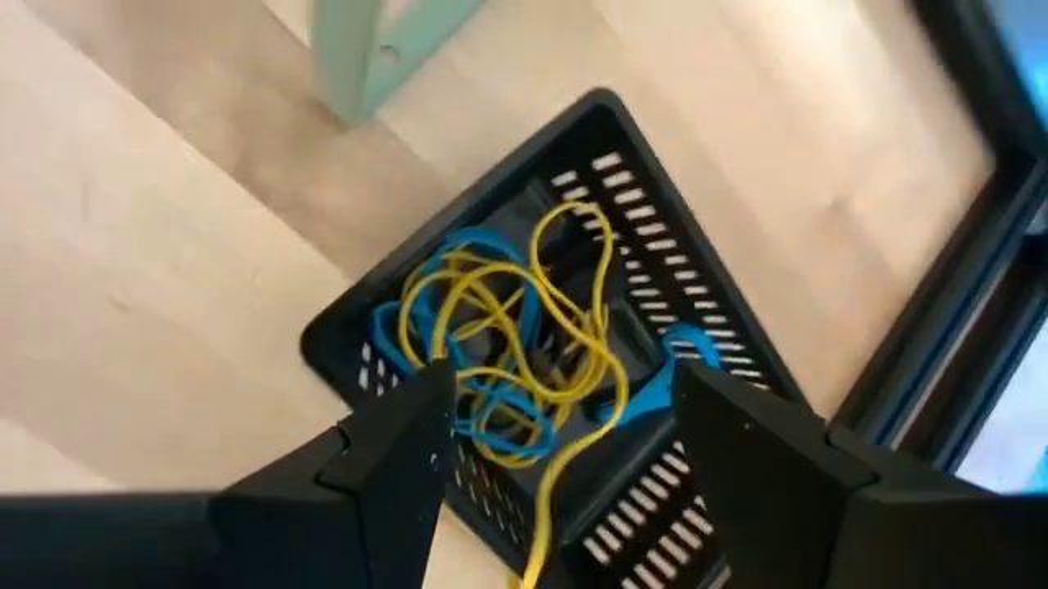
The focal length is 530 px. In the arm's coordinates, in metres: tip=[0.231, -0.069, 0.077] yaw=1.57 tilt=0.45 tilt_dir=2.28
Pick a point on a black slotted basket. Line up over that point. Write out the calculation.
Black slotted basket: at (541, 311)
Where the gripper would land: (469, 327)
Error right in the picture ≈ 0.026 m
Error up in the picture ≈ 0.005 m
Picture right, in the arm's axes = (cos(yaw), sin(yaw)) = (cos(1.57), sin(1.57)) = (0.001, 1.000)
Picture up, in the arm's axes = (-sin(yaw), cos(yaw)) = (-1.000, 0.001)
Move = error right × picture right + error up × picture up = 0.026 × (0.001, 1.000) + 0.005 × (-1.000, 0.001) = (-0.005, 0.026) m
Goal = tip + move = (0.231, -0.069) + (-0.005, 0.026) = (0.226, -0.043) m
Length of the move = √((-0.005)² + 0.026²) = 0.026 m
Lined up already (within 0.02 m)? 0.026 ≥ 0.02, so no
